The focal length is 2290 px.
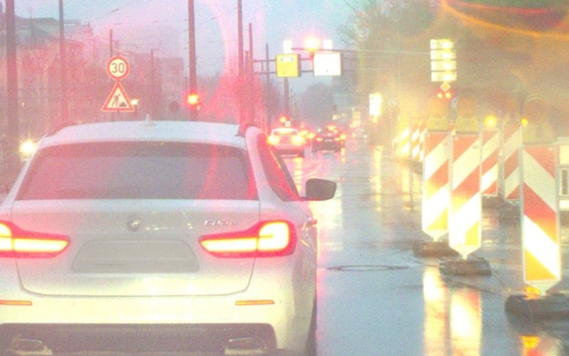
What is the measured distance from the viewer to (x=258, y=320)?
36.5 feet

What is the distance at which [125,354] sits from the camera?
1117 cm

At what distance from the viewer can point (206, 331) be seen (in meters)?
11.1

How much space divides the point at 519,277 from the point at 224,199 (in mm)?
6281

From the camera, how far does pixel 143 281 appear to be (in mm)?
11167

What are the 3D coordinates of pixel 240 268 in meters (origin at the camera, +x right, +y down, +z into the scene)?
(-0.22, 0.44, 11.20)

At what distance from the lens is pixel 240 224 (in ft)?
36.7

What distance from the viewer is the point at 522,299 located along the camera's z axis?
56.1ft

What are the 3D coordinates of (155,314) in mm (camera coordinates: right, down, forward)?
(-624, 661, 11143)

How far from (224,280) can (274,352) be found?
1.38ft

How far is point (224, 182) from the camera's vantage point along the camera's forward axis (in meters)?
11.2

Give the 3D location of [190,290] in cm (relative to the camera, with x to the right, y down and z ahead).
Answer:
(-46, 55, 1114)

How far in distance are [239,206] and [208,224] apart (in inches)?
7.0

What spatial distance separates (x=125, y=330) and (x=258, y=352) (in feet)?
2.14

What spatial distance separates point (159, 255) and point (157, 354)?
481 millimetres

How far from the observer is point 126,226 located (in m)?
11.2

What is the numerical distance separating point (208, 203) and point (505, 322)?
20.5 ft

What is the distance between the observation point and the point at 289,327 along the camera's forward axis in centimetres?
1117
